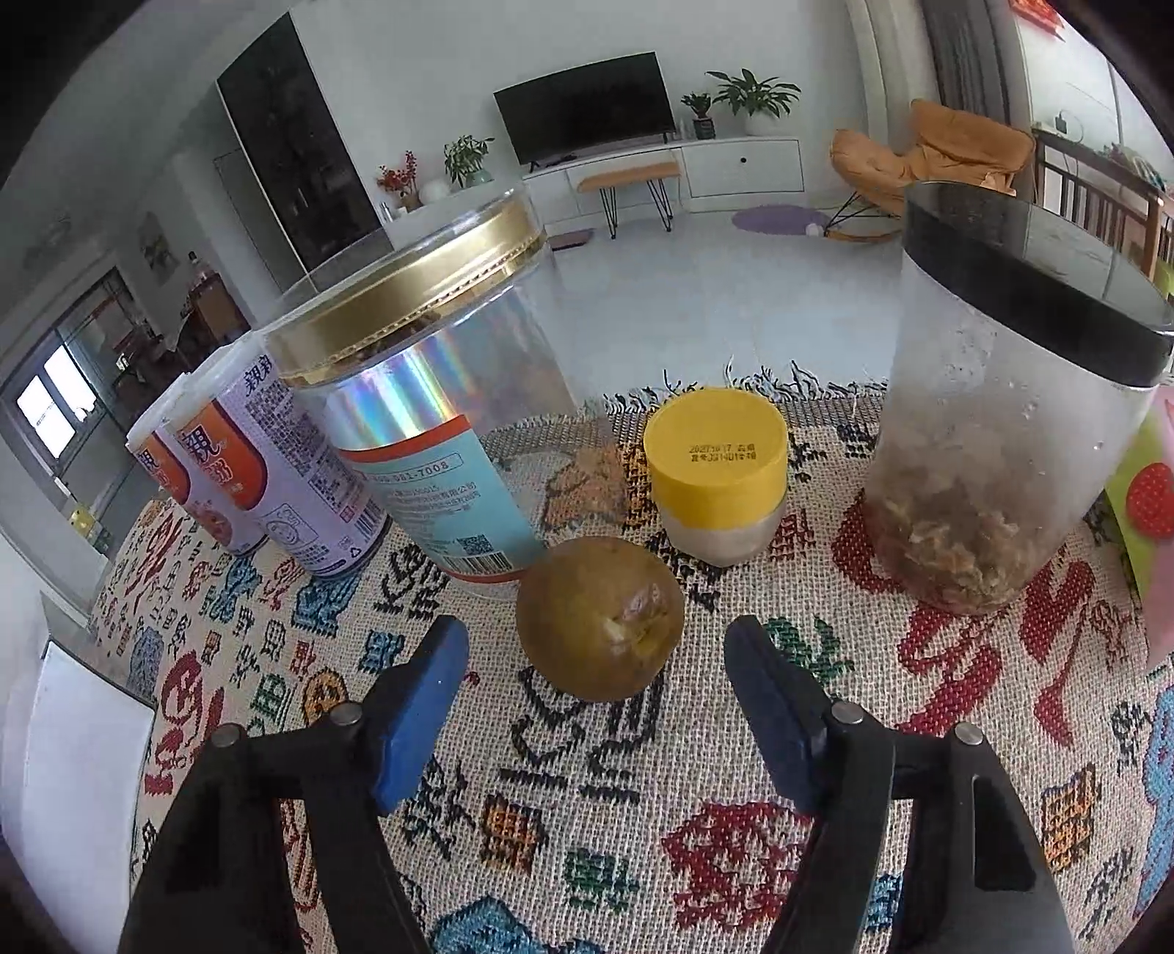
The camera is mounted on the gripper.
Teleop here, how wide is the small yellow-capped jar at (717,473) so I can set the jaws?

~4.2 centimetres.

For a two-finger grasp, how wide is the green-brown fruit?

~4.5 centimetres.

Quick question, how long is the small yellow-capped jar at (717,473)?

~6.0 centimetres.

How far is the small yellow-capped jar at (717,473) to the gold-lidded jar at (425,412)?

~7.9 centimetres.

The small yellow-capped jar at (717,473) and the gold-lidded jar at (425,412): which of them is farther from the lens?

The small yellow-capped jar.

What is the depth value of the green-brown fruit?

~11.0 centimetres.

